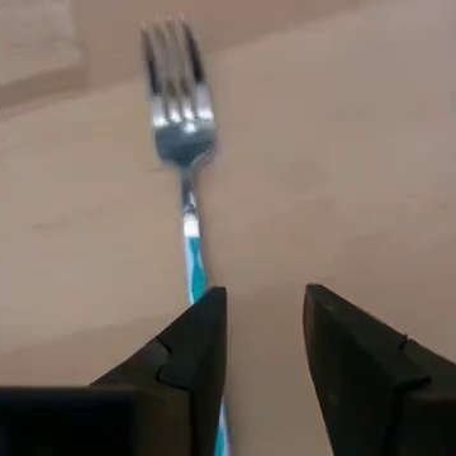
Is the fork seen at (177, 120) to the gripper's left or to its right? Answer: Left.
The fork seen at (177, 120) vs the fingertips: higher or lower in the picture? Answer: Higher.
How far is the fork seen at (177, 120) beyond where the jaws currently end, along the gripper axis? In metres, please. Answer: 0.071 metres.
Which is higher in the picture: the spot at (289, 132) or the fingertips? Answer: The spot at (289, 132).
